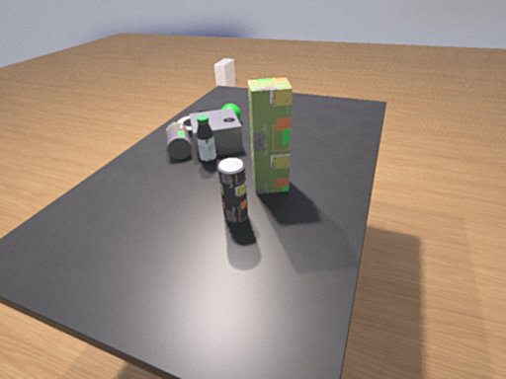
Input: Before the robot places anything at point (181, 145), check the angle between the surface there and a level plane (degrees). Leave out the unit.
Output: 90
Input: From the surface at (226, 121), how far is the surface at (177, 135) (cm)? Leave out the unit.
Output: 15.1
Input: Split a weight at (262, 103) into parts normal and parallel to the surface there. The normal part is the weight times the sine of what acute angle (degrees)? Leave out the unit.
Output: 0
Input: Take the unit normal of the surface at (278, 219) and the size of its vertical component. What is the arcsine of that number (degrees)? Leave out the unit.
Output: 90
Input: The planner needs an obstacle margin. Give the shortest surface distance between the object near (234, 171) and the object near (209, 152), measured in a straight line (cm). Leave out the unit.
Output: 20.2
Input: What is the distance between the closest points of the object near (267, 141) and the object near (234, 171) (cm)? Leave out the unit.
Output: 6.2
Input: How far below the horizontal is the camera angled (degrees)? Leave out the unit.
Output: 37
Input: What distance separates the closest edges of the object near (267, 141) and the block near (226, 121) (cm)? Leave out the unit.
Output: 14.6
